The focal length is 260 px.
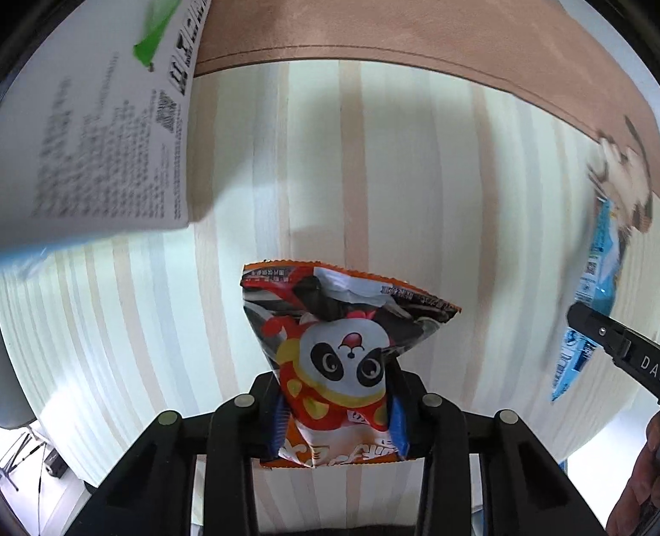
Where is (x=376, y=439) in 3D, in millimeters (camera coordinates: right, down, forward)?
(17, 62, 79)

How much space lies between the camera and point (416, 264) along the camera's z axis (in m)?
0.135

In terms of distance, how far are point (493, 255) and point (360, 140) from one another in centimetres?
10.2

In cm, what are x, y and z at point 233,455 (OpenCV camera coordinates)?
(-2.5, 4.7, 5.1)

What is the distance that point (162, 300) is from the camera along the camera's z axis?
0.132 m

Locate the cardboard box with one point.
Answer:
[91, 133]

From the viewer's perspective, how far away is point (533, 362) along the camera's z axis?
15.4 cm

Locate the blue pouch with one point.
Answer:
(598, 299)

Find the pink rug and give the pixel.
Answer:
(419, 30)

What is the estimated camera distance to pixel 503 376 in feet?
0.504

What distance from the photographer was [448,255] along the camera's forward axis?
136mm

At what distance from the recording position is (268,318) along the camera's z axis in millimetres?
83

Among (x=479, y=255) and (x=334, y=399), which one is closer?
(x=334, y=399)

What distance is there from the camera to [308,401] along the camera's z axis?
0.079 metres

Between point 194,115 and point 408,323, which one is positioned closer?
point 408,323

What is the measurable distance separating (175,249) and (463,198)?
0.163 m

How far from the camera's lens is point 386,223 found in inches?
5.15

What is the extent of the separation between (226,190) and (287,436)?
0.116m

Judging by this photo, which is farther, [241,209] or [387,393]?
[241,209]

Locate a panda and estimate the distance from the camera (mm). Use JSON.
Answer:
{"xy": [334, 358], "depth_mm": 81}

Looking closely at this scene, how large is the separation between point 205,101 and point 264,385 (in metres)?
0.145
